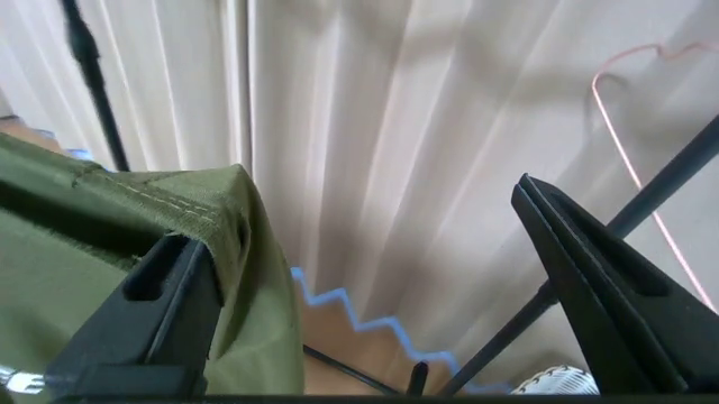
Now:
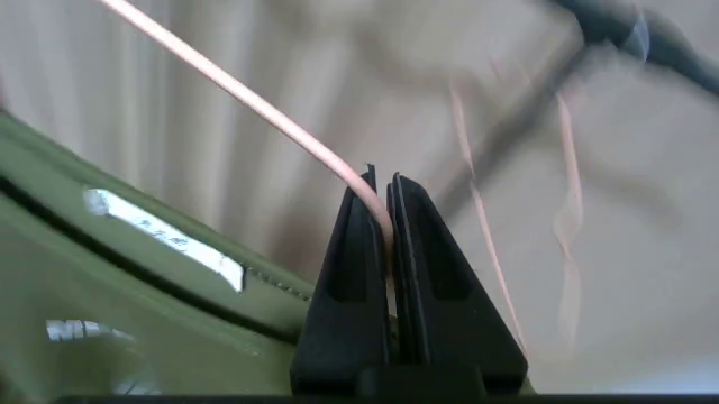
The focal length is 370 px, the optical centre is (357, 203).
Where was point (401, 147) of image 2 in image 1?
[512, 155]
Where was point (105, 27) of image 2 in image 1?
[198, 73]
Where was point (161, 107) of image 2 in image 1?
[252, 142]
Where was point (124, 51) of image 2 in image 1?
[216, 93]
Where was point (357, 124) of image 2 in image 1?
[458, 135]
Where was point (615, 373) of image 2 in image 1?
out of view
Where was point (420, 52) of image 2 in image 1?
[532, 41]
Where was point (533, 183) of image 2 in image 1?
[697, 182]
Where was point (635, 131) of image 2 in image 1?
out of view
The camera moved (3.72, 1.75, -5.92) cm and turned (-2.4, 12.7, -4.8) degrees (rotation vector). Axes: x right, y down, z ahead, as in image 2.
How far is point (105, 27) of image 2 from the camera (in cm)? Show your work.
Same point in image 1: (198, 73)
Lens distortion: small
Corrected for the turn = (198, 73) rotated by (2.4, -12.7, 4.8) degrees = (99, 18)
Parallax in y = 18 - 27 = -9 px, too small to triangulate
Depth by eye ~ 63.9 cm
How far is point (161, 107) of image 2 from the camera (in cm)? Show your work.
Same point in image 1: (252, 142)
Lens distortion: small
Corrected for the turn = (252, 142) rotated by (2.4, -12.7, 4.8) degrees = (161, 106)
Parallax in y = 106 - 107 = -1 px, too small to triangulate
Depth by eye ~ 72.0 cm
